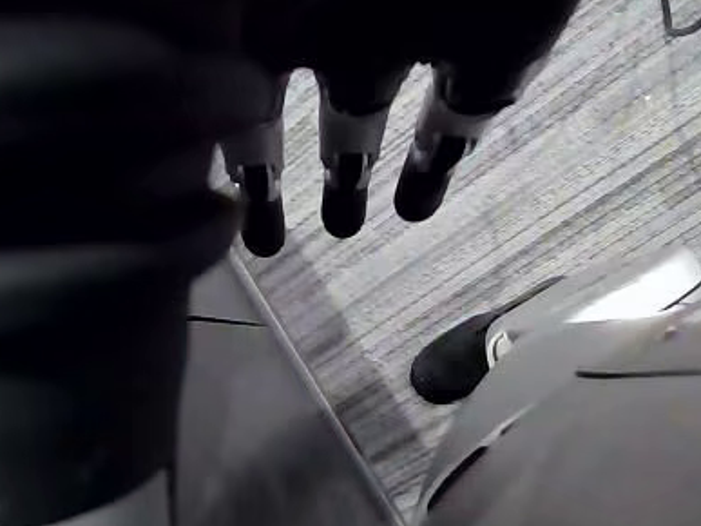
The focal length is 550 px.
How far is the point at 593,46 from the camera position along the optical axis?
639mm

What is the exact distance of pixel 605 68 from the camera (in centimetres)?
63.5

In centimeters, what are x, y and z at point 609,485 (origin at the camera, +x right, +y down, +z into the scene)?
(5.7, 4.9, 12.3)

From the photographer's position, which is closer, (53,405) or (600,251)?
(53,405)

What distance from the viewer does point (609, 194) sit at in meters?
0.61

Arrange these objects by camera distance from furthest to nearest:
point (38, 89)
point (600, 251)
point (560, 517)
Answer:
point (600, 251) → point (560, 517) → point (38, 89)

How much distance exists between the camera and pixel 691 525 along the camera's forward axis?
0.10 metres

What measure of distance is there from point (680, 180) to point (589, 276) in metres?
0.12

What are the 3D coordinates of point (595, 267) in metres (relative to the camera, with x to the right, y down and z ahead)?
(0.242, 0.008, 0.597)

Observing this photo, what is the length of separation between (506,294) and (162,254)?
588 millimetres

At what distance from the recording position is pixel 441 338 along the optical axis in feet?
2.02

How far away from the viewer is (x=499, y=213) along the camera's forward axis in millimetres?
626

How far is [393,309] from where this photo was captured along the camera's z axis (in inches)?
25.21

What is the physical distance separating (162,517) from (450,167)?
131mm

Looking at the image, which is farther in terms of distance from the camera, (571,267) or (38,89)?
(571,267)

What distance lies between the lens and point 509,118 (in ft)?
2.10

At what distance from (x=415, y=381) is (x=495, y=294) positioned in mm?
125

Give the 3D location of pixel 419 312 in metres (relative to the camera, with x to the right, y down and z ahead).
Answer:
(0.077, 0.057, 0.634)

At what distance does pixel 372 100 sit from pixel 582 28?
2.007 feet

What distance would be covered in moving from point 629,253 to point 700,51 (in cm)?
20.4

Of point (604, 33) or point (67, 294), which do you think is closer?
point (67, 294)

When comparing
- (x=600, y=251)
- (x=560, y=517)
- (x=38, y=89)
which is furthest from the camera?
(x=600, y=251)

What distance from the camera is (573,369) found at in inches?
7.76
